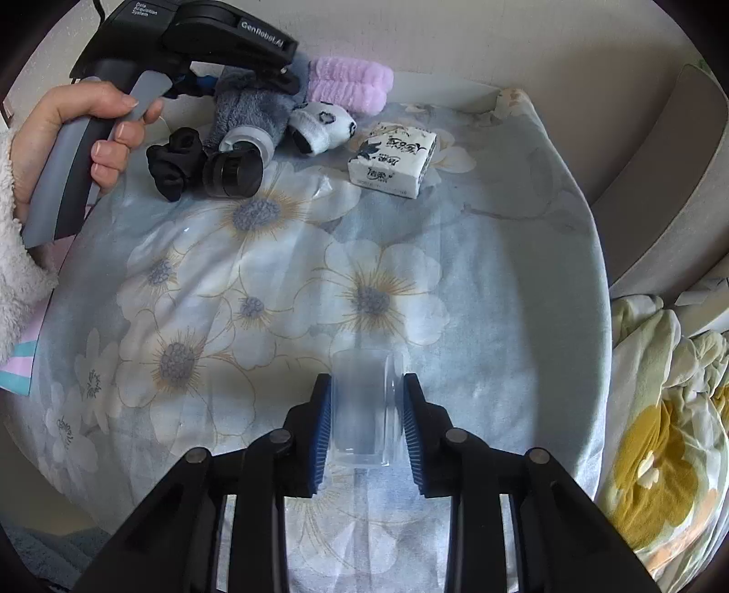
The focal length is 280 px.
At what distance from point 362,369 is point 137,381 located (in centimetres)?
13.1

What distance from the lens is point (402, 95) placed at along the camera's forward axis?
0.206 m

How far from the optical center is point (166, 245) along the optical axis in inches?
6.02

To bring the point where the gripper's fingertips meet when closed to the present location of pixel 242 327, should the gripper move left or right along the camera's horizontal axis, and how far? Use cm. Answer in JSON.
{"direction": "left", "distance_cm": 6.3}

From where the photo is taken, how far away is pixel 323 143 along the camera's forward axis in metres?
0.168

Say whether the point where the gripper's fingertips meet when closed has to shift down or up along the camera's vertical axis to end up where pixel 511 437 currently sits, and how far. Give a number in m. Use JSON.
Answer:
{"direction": "down", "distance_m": 0.025}

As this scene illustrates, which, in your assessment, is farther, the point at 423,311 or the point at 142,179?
the point at 142,179

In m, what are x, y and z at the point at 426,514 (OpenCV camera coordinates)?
(0.027, 0.092, 0.098)

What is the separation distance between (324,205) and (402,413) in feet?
0.410

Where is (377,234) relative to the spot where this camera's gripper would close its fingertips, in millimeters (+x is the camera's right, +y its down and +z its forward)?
(6, -78, 24)

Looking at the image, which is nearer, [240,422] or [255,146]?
[240,422]

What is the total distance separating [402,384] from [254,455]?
71 mm

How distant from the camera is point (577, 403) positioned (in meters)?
0.107

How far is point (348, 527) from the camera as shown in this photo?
0.315ft

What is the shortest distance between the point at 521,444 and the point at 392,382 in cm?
7.3

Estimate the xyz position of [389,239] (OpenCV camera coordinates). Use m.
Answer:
(0.014, -0.038, 0.152)

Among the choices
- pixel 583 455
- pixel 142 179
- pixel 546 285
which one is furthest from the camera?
pixel 142 179

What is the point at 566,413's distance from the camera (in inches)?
4.26

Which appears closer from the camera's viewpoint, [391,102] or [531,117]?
[531,117]

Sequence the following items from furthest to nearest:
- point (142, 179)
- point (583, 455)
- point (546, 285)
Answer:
point (142, 179)
point (546, 285)
point (583, 455)

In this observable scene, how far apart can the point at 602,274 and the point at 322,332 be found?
0.497 ft

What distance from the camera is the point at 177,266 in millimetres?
147

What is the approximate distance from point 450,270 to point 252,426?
4.98 inches

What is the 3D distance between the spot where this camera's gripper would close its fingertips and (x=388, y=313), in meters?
0.036

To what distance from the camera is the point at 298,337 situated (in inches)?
5.13

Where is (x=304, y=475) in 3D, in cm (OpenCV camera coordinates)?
(-1.7, 4.5, 6.5)

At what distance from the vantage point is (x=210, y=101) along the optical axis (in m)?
0.195
